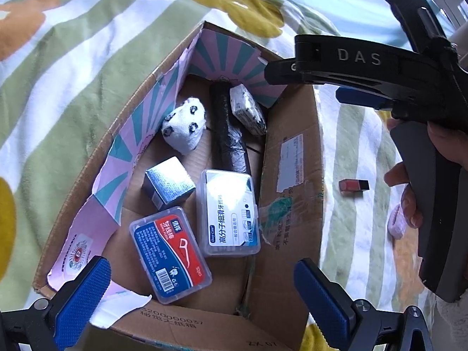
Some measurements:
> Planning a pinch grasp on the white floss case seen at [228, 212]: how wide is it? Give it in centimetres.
6.3 centimetres.
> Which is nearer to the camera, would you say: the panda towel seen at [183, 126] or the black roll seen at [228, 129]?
The panda towel.
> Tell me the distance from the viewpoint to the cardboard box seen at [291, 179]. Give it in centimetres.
20.9 centimetres.
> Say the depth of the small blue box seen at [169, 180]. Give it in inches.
7.8 inches.
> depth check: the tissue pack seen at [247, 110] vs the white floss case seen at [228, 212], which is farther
The tissue pack.
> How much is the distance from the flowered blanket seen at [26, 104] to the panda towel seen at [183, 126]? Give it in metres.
0.216 metres.
